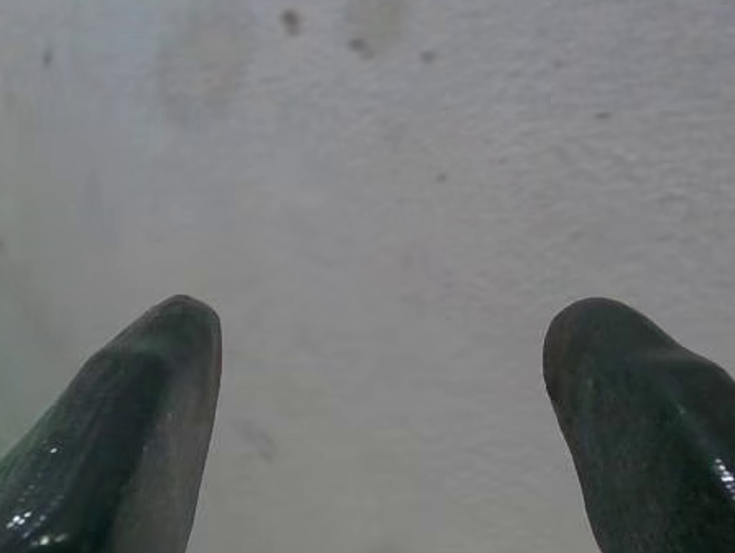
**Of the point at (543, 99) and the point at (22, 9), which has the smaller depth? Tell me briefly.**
The point at (543, 99) is nearer.

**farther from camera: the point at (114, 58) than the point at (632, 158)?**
yes

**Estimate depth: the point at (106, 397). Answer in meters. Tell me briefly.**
Roughly 0.067 meters from the viewpoint.

